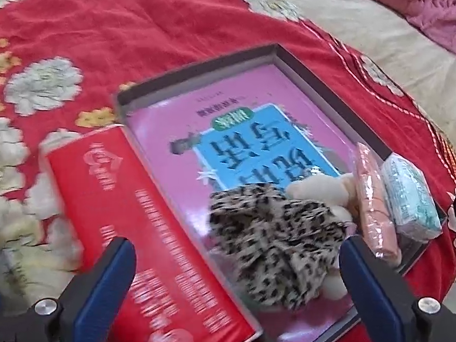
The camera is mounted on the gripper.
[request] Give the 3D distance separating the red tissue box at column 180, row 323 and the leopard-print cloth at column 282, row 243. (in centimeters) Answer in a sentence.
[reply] The real-world distance between the red tissue box at column 180, row 323 and the leopard-print cloth at column 282, row 243 is approximately 8.5cm.
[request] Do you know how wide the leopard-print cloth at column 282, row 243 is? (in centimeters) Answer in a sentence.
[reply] From the image, the width of the leopard-print cloth at column 282, row 243 is estimated at 8.5cm.
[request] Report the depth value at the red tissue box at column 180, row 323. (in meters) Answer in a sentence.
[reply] From the lens, the red tissue box at column 180, row 323 is about 0.155m away.
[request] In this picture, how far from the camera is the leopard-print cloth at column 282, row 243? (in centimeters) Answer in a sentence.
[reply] From the lens, the leopard-print cloth at column 282, row 243 is about 20.6cm away.
